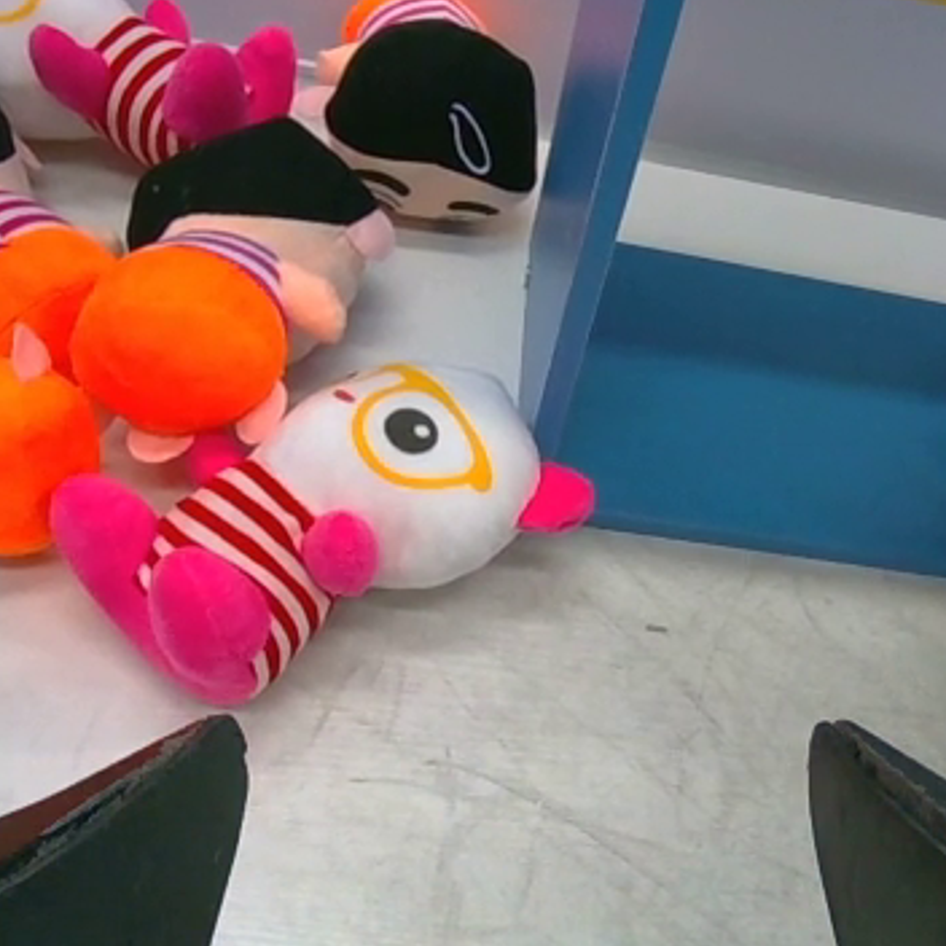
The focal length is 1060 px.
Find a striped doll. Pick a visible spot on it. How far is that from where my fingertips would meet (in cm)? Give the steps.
Where the fingertips would meet: pixel (531, 741), depth: about 14.9 cm
Striped doll: pixel (151, 90), depth: about 51.1 cm
Forward = object depth - fingertip depth = 51.1 - 14.9 = 36.2 cm
Right of the fingertips: about -19.8 cm
Down from the fingertips: about -27.6 cm
Distance = sqrt(forward^2 + right^2 + down^2) = sqrt(36.2^2 + (-19.8)^2 + (-27.6)^2) = 49.6 cm
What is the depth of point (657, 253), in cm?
60.7
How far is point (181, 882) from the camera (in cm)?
12.4
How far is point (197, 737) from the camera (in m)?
0.133
